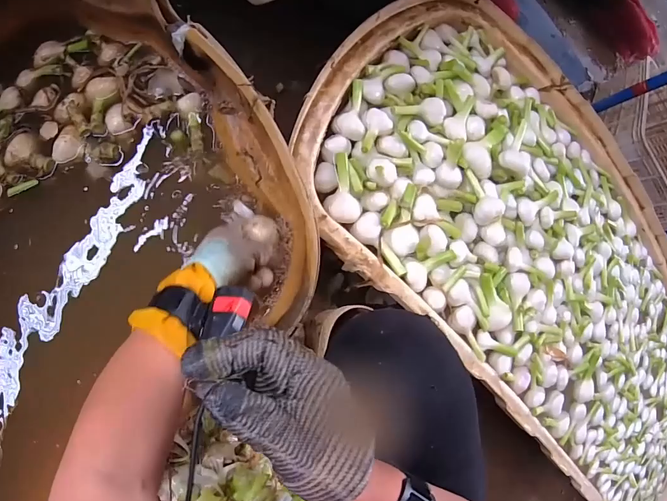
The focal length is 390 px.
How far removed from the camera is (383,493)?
0.22 m

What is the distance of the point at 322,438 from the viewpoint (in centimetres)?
19.5

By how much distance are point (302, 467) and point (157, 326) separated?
0.18 meters

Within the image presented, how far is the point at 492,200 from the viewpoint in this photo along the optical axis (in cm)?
59.5

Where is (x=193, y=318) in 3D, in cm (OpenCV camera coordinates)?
(-12.4, 5.9, 33.0)

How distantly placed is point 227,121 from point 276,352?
0.35m

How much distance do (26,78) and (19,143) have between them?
0.404ft

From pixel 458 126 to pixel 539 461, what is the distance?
0.94 m

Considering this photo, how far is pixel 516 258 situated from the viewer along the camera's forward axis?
62.2 centimetres

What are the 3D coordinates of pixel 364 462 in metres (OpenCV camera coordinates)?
(0.022, 0.125, 0.211)

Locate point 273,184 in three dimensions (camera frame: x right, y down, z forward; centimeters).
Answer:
(-7.1, -8.2, 47.4)

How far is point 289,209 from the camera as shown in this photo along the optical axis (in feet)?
1.57

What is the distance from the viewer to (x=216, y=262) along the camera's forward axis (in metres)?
0.38

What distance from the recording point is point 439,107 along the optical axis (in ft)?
1.98

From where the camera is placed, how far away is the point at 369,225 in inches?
22.40

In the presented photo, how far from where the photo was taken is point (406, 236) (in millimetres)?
579

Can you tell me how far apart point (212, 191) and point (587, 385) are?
77.6cm
